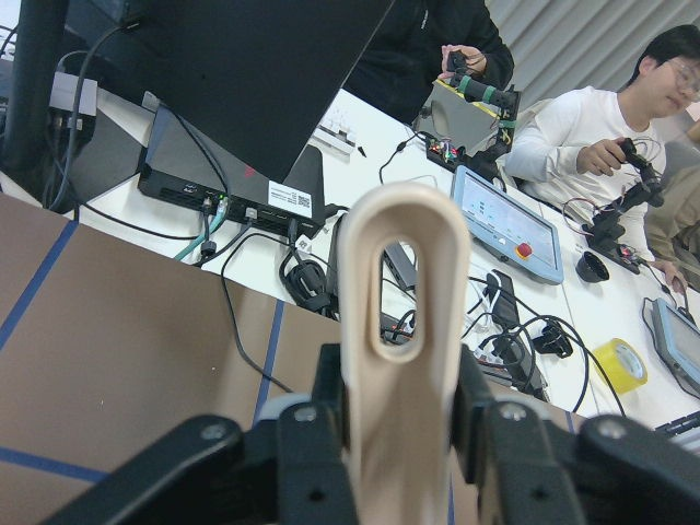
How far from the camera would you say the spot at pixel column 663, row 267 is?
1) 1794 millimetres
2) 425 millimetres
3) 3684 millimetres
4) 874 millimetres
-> 1
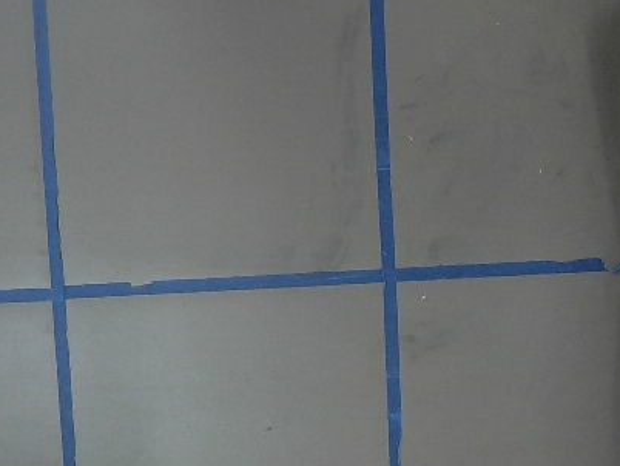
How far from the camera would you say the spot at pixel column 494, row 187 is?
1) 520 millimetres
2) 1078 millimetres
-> 1
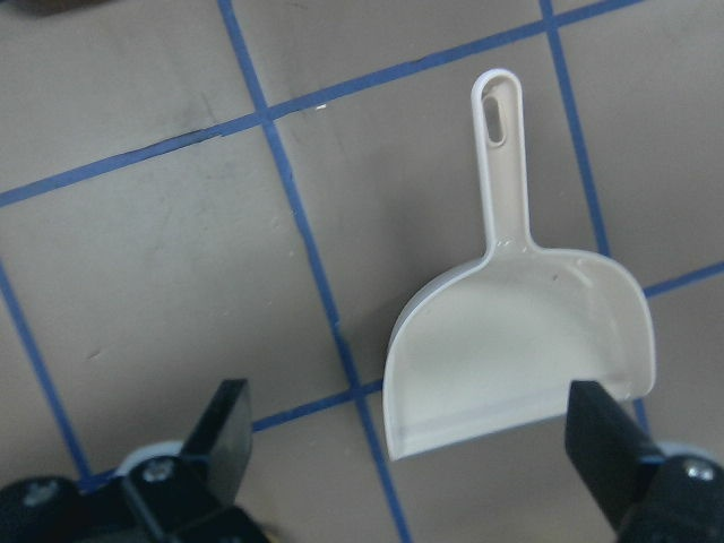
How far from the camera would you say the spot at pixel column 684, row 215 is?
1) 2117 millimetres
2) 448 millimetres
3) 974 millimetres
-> 2
